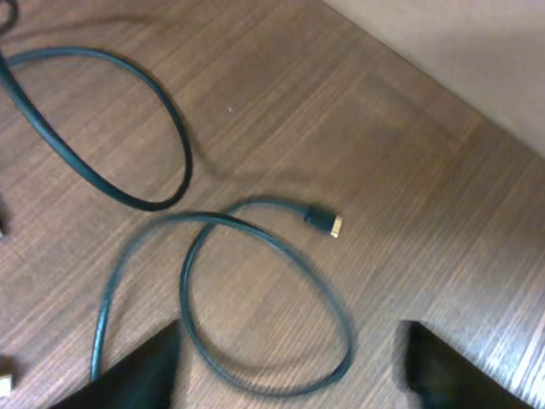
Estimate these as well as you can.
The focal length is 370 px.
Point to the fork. Fork not found
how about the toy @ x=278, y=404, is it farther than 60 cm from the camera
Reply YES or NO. Not in the image
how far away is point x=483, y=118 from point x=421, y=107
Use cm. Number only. 5.8
